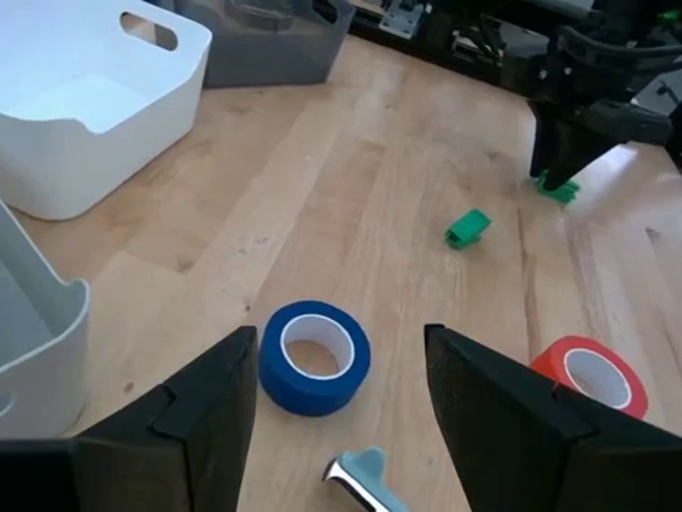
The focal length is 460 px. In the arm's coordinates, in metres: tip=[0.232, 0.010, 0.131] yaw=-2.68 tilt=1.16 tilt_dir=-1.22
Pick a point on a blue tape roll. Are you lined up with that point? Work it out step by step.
Blue tape roll: at (310, 396)
Going straight down, the gripper lands: below the image
Offset right in the image ≈ 0.025 m
Offset up in the image ≈ 0.053 m
Image right, in the arm's axes = (cos(yaw), sin(yaw)) = (cos(-2.68), sin(-2.68)) = (-0.895, -0.445)
Image up, in the arm's axes = (-sin(yaw), cos(yaw)) = (0.445, -0.895)
Move = offset right × image right + offset up × image up = 0.025 × (-0.895, -0.445) + 0.053 × (0.445, -0.895) = (0.001, -0.059) m
Goal = tip + move = (0.232, 0.010) + (0.001, -0.059) = (0.233, -0.049) m
Length of the move = √(0.001² + (-0.059)²) = 0.059 m
Lined up (within 0.02 m)? 0.059 ≥ 0.02, so no
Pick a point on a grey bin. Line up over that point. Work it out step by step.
Grey bin: at (274, 44)
Going straight down, the gripper lands: below the image
Offset right in the image ≈ -0.012 m
Offset up in the image ≈ 0.418 m
Image right, in the arm's axes = (cos(yaw), sin(yaw)) = (cos(-2.68), sin(-2.68)) = (-0.895, -0.445)
Image up, in the arm's axes = (-sin(yaw), cos(yaw)) = (0.445, -0.895)
Move = offset right × image right + offset up × image up = -0.012 × (-0.895, -0.445) + 0.418 × (0.445, -0.895) = (0.197, -0.369) m
Goal = tip + move = (0.232, 0.010) + (0.197, -0.369) = (0.429, -0.359) m
Length of the move = √(0.197² + (-0.369)²) = 0.418 m
Already lined up (within 0.02 m)? 0.418 ≥ 0.02, so no
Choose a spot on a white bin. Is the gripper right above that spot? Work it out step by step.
White bin: at (70, 97)
Going straight down, the gripper lands: below the image
Offset right in the image ≈ -0.180 m
Offset up in the image ≈ 0.318 m
Image right, in the arm's axes = (cos(yaw), sin(yaw)) = (cos(-2.68), sin(-2.68)) = (-0.895, -0.445)
Image up, in the arm's axes = (-sin(yaw), cos(yaw)) = (0.445, -0.895)
Move = offset right × image right + offset up × image up = -0.180 × (-0.895, -0.445) + 0.318 × (0.445, -0.895) = (0.303, -0.205) m
Goal = tip + move = (0.232, 0.010) + (0.303, -0.205) = (0.535, -0.195) m
Length of the move = √(0.303² + (-0.205)²) = 0.366 m
Lined up (within 0.02 m)? 0.366 ≥ 0.02, so no
